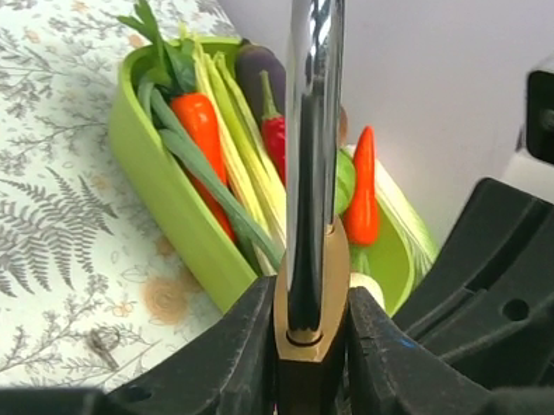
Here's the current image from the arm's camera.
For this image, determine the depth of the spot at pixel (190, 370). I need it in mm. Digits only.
87
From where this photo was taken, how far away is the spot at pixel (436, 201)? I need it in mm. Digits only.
754
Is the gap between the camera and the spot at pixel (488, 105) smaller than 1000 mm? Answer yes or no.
yes
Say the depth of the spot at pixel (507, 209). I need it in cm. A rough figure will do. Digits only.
20
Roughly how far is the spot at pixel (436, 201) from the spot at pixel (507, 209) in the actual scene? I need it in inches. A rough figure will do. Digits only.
23
